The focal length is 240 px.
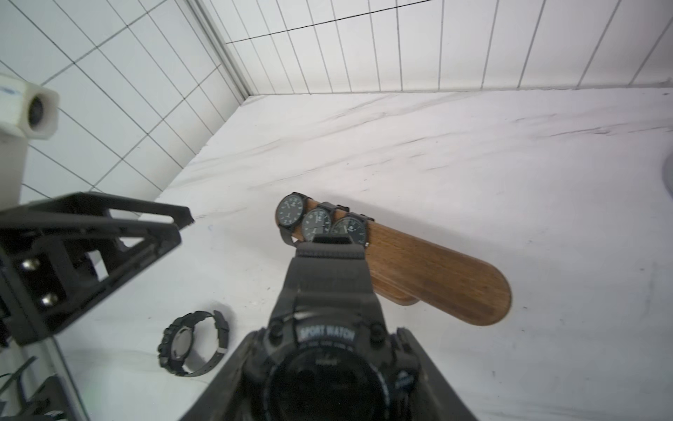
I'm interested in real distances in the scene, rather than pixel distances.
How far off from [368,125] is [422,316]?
34.5 centimetres

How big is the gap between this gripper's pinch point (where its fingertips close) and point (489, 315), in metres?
0.154

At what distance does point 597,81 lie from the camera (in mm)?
358

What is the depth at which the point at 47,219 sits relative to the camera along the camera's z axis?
0.126 metres

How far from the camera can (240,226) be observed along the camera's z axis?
1.436ft

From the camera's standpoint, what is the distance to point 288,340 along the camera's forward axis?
0.227ft

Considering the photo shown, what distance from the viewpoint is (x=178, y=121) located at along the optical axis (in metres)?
0.644

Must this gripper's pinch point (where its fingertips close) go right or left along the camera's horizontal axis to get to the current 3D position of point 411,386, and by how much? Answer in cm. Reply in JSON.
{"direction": "right", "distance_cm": 2.4}

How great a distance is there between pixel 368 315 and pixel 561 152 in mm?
406

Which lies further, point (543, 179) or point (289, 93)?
point (289, 93)

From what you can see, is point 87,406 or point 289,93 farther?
point 289,93

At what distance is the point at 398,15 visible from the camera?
1.388 feet

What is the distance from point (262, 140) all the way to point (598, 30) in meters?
0.589

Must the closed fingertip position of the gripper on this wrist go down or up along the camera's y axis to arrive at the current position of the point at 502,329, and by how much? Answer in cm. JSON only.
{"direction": "down", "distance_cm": 6.1}

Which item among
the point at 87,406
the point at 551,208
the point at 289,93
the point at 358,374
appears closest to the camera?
the point at 358,374

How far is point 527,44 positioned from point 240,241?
551mm

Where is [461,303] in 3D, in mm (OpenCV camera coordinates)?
(111, 72, 192)

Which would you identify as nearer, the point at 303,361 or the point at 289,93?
the point at 303,361

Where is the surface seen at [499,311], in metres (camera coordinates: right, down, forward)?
(0.132, 0.072, 0.180)

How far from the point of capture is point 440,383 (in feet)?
0.221

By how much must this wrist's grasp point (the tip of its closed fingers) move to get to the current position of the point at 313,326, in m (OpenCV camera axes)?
(-0.004, -0.019, -0.027)

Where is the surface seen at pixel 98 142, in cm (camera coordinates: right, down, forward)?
(-50.2, -13.7, 51.8)

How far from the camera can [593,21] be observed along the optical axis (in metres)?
0.317

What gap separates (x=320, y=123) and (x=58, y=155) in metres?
0.534

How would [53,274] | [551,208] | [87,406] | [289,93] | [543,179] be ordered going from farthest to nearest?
[289,93] → [87,406] → [543,179] → [551,208] → [53,274]

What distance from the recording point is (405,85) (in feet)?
1.683

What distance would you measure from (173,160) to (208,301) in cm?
45.0
